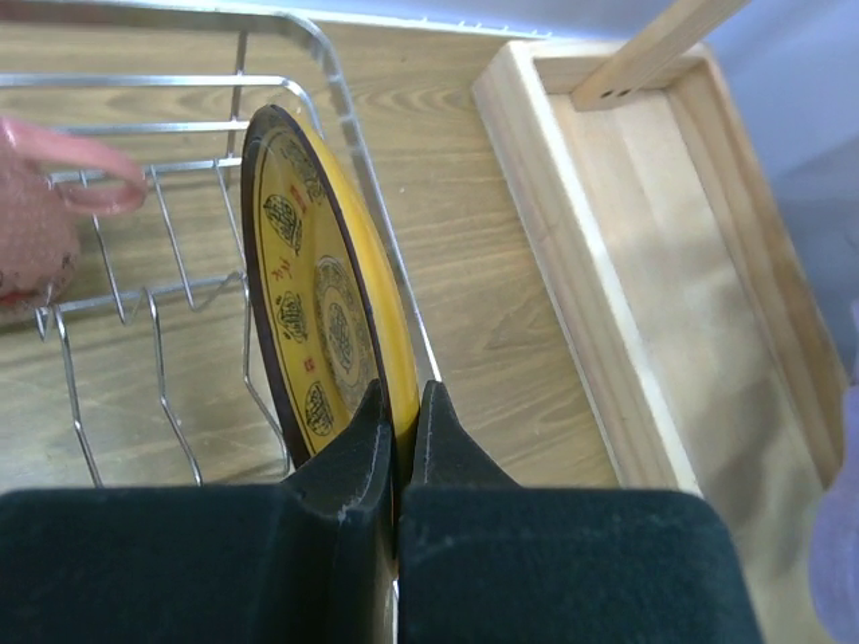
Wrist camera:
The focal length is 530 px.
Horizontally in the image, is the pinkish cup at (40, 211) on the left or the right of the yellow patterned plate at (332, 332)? left
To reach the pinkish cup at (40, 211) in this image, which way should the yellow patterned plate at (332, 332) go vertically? up
